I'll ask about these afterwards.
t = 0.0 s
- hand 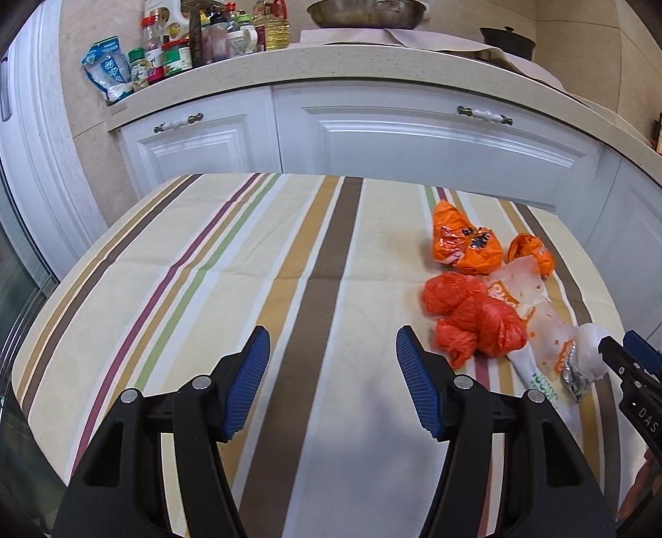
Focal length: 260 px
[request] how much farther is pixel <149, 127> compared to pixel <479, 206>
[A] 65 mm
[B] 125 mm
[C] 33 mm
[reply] A
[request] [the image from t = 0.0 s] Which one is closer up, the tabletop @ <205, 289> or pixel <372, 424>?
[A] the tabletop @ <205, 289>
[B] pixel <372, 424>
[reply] B
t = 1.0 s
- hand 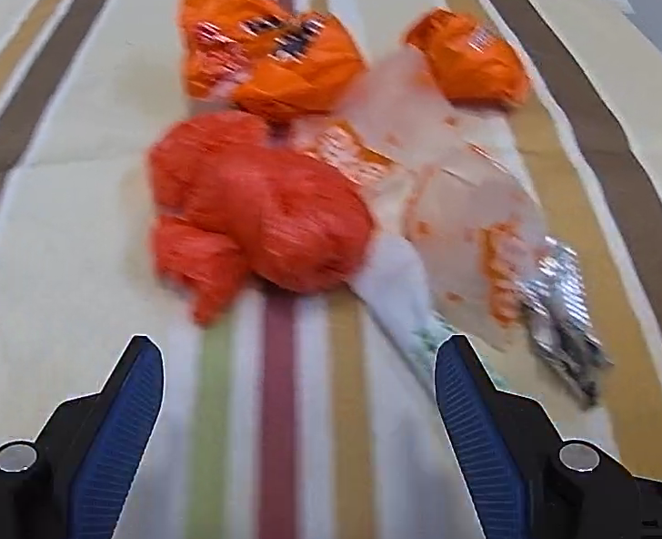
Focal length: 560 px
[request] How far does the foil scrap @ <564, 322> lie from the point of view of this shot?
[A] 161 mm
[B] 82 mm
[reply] A
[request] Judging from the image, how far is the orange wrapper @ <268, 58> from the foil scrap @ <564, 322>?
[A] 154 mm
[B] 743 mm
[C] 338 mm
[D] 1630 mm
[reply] A
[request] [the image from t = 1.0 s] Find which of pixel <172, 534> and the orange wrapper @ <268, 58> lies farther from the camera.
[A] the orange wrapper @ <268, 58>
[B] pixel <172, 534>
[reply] A
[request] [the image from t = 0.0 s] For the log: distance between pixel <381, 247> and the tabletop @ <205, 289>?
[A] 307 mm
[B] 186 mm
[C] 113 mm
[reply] B
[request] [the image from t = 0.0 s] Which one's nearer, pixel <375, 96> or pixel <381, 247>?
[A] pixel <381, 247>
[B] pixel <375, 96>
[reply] A
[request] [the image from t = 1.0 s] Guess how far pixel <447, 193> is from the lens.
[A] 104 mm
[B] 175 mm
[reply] B
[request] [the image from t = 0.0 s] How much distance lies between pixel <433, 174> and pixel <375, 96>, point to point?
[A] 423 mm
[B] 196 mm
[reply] B
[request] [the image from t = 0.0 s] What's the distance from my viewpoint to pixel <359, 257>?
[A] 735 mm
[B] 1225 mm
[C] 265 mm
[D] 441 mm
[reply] C
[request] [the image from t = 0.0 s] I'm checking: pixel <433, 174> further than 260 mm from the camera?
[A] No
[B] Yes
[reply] B
